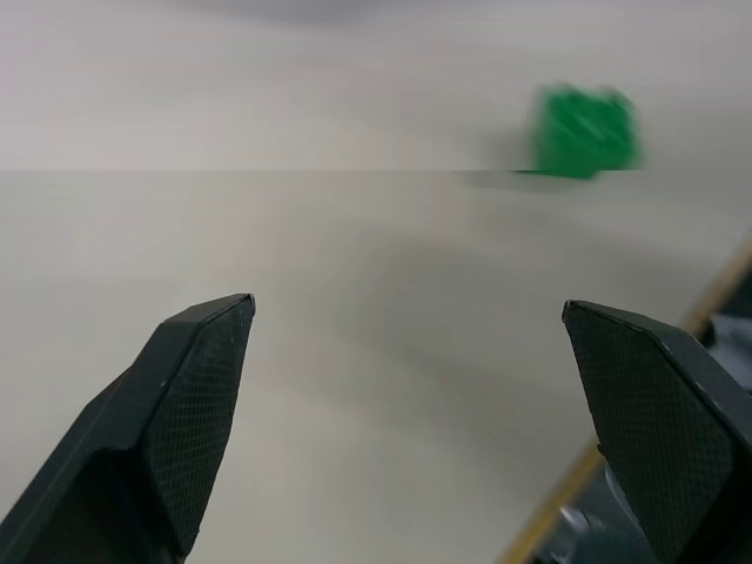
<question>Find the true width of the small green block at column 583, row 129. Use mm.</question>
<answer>39 millimetres</answer>
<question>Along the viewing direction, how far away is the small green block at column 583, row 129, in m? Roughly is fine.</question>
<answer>0.18 metres</answer>
